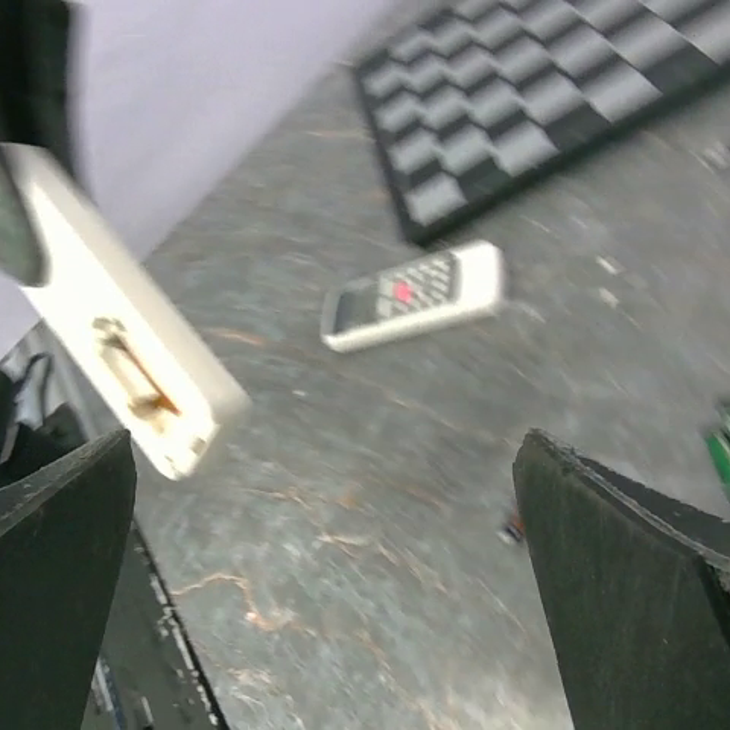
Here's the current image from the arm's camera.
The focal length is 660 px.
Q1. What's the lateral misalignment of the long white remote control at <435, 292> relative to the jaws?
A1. Right: 7.2 cm.

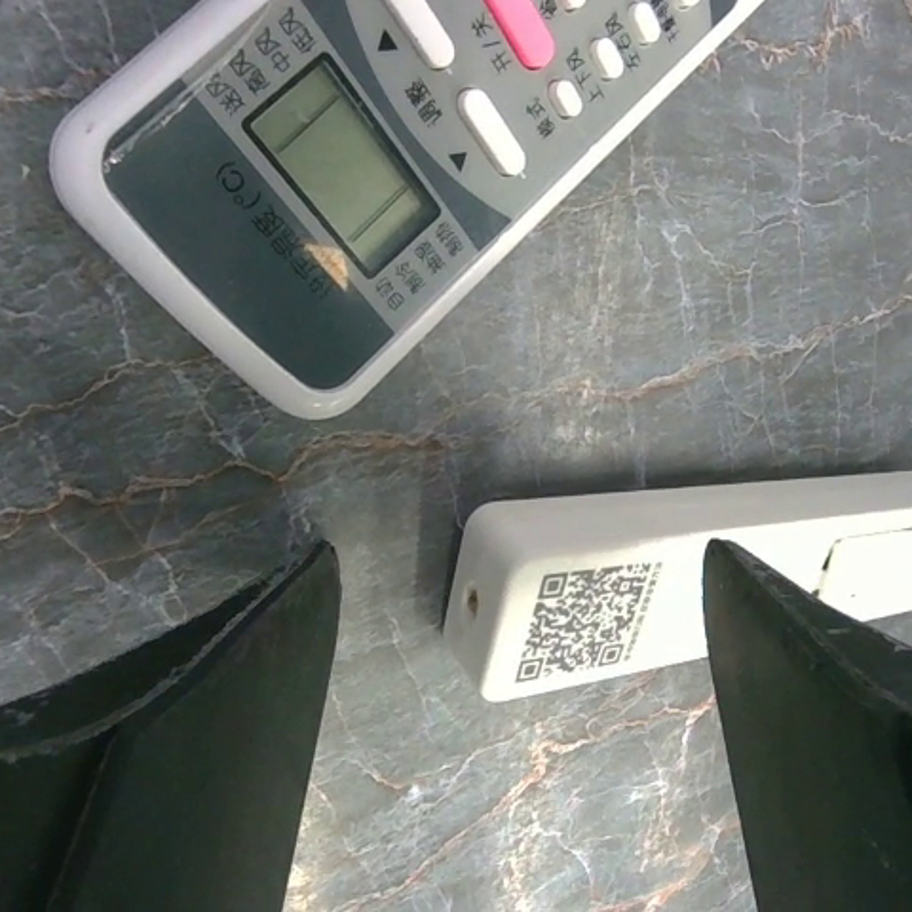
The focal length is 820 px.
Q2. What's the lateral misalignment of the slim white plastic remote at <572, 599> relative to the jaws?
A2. Right: 1.0 cm.

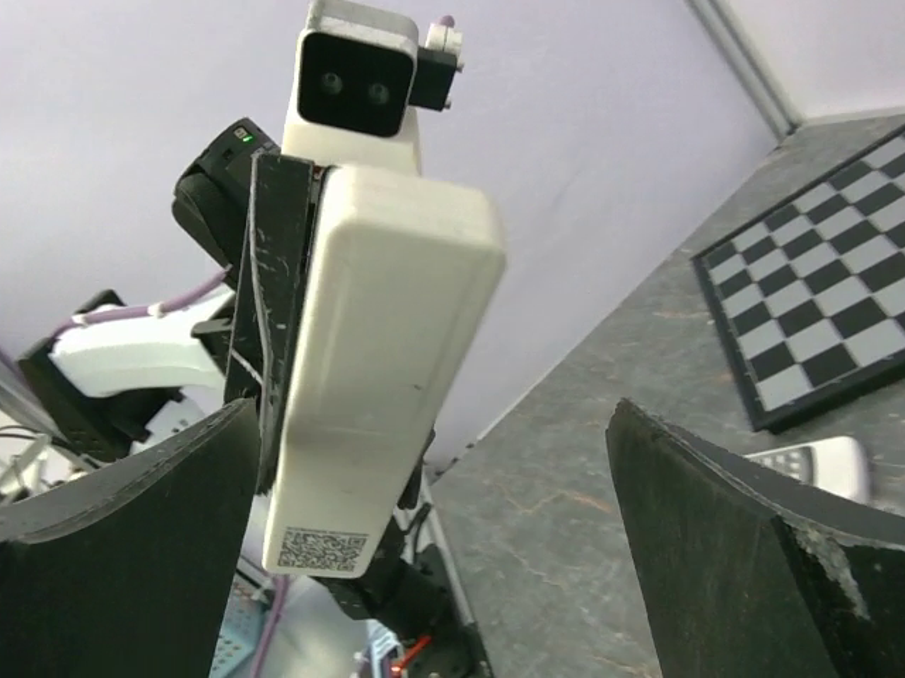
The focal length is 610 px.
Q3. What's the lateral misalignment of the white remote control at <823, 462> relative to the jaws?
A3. Right: 26.5 cm.

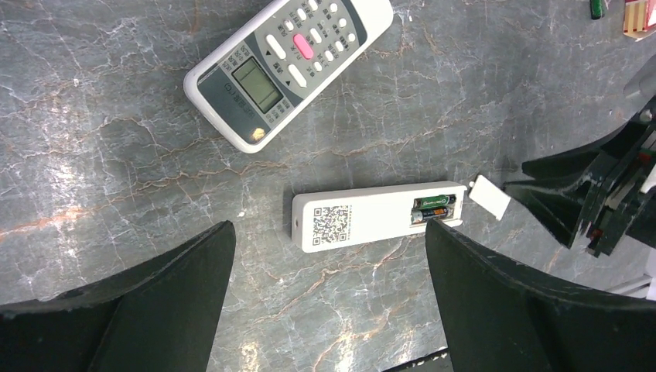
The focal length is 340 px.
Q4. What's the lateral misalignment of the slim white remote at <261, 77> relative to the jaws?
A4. Left: 3.7 cm.

